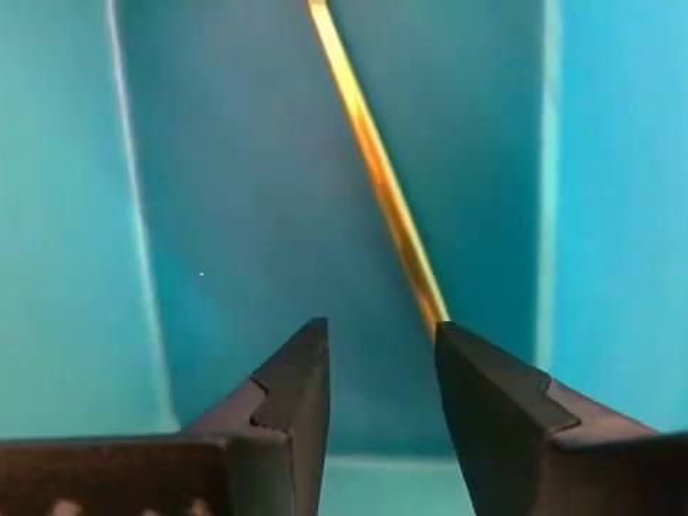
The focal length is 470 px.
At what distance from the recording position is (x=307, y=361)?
3.15 inches

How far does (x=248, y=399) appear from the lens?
0.07m

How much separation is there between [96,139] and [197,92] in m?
0.03

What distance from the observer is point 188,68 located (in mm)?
123

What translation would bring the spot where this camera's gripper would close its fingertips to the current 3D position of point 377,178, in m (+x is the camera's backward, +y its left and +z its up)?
(-0.012, 0.003, 0.039)

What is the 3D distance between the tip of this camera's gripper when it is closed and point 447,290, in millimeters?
24

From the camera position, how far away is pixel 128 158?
0.427ft

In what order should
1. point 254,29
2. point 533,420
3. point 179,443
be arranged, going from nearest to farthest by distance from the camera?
1. point 179,443
2. point 533,420
3. point 254,29

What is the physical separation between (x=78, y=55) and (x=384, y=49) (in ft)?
0.26

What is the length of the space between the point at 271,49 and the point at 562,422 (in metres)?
0.11

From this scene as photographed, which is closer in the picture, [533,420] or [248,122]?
[533,420]

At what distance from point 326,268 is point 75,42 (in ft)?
0.29

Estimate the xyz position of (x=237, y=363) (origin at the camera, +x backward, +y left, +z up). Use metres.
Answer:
(-0.138, 0.032, -0.031)

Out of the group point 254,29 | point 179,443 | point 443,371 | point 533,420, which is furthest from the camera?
point 254,29

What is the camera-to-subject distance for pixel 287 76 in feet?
0.39

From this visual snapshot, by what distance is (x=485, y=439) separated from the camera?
77mm

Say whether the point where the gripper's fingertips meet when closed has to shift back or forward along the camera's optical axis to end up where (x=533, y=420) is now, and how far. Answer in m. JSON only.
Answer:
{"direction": "back", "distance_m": 0.046}

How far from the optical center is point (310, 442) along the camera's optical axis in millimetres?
71

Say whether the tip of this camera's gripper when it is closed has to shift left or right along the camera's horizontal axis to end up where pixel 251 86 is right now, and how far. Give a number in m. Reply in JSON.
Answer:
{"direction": "left", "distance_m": 0.036}

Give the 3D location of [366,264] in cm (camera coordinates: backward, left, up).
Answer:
(-12.7, -0.6, -0.2)

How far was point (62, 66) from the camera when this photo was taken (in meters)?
0.12

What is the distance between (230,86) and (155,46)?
2.3cm

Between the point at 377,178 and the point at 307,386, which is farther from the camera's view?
the point at 377,178

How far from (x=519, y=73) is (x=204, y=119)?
0.268ft

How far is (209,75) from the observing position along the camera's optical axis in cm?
12.2

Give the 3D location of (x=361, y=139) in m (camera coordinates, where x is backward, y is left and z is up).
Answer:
(-0.120, -0.005, 0.031)
